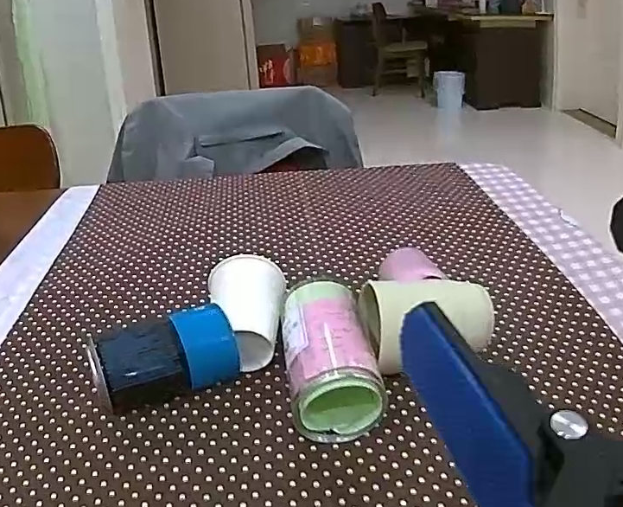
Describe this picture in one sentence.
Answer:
Several cups and containers lie close together on a cloth-covered table in a room, with part of a gripper showing at the right.
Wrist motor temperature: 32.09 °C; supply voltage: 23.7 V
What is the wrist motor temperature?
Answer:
32.09 °C
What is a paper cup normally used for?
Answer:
It is used for holding a drink.
Compute the depth of the cream cup located at column 460, row 305 in camera coordinates. [cm] Answer in a sentence.
Answer:
That's 42 centimetres.
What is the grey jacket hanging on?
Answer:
The back of a chair
